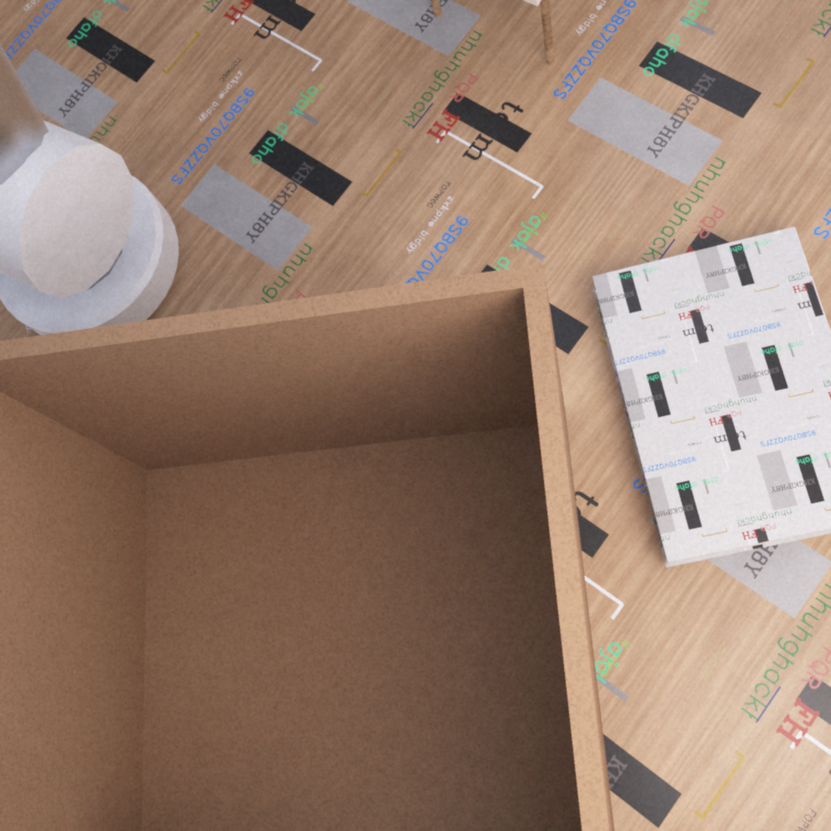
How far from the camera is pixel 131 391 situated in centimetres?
53.7

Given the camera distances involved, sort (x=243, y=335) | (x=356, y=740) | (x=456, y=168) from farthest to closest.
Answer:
1. (x=456, y=168)
2. (x=356, y=740)
3. (x=243, y=335)

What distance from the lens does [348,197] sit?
0.726 m

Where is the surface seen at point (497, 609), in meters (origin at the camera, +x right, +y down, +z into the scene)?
(0.051, 0.121, 0.618)

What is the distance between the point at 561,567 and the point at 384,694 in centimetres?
25.2

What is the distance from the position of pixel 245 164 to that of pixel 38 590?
0.364m

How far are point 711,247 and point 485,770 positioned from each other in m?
0.356

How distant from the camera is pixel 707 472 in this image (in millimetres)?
598

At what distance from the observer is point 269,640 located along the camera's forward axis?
639mm

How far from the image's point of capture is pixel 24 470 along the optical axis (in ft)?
1.763

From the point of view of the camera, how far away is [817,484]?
0.584 metres

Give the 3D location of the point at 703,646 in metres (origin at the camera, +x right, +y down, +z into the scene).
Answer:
(0.172, 0.138, 0.592)

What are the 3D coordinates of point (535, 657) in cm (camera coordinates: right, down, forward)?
(7.3, 14.8, 60.6)

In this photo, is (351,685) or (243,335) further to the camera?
(351,685)

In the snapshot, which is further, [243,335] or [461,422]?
[461,422]

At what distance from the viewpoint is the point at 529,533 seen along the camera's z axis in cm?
62.8

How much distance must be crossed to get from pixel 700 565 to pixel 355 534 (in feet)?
0.716

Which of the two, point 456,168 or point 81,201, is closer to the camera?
point 81,201

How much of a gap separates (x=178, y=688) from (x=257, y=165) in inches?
15.03

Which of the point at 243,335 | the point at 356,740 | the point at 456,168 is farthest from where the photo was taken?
the point at 456,168

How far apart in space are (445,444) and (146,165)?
13.01 inches

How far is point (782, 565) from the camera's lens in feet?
1.960

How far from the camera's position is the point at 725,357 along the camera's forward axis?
0.616 m
